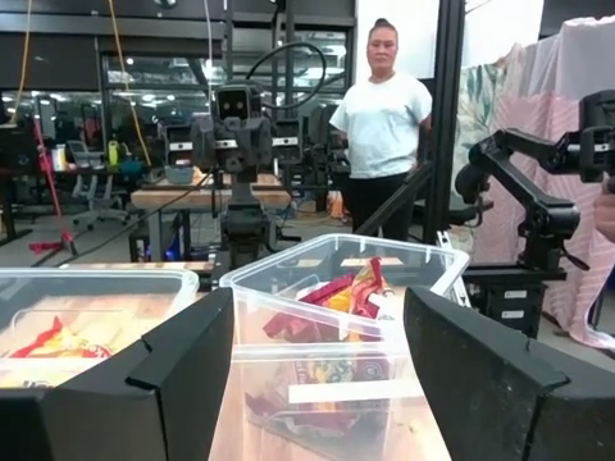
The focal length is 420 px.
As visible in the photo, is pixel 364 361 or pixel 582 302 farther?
pixel 582 302

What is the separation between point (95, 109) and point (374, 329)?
482.5cm

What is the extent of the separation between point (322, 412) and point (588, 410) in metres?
0.252

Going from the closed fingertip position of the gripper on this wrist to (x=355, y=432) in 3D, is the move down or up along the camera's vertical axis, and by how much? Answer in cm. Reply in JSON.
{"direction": "down", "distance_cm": 12.1}

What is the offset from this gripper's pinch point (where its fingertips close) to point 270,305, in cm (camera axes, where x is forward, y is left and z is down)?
(24.6, 3.5, 4.5)

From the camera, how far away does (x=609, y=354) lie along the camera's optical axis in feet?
8.044

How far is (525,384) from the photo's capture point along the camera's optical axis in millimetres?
63

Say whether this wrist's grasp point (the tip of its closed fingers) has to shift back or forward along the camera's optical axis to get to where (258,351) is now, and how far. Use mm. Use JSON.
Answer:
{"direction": "forward", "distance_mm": 162}

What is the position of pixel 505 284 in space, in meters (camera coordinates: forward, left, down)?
(0.880, -0.407, 0.113)

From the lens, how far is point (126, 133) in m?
4.406

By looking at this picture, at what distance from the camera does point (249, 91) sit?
552 mm

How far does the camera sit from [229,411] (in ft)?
0.923

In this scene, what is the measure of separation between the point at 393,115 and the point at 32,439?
7.567 ft

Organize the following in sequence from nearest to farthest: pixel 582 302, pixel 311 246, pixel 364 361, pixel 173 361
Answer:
pixel 173 361
pixel 364 361
pixel 311 246
pixel 582 302

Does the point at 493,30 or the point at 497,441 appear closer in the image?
the point at 497,441

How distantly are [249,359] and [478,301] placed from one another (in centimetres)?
75.4

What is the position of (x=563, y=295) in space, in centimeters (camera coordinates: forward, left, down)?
(270.9, -161.0, 41.0)

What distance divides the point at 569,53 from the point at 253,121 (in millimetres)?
2935

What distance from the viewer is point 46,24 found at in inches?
157.11

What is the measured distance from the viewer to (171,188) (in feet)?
7.208

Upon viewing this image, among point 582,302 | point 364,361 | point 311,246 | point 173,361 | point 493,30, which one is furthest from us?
point 493,30

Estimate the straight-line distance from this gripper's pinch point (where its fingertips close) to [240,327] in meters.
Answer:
0.295

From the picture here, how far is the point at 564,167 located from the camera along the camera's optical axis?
0.820 m

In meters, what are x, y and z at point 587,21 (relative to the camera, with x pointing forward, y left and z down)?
(2.602, -1.681, -1.263)

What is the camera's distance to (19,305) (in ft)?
1.341

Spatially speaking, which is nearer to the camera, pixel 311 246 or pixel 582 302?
pixel 311 246

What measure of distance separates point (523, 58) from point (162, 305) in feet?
11.722
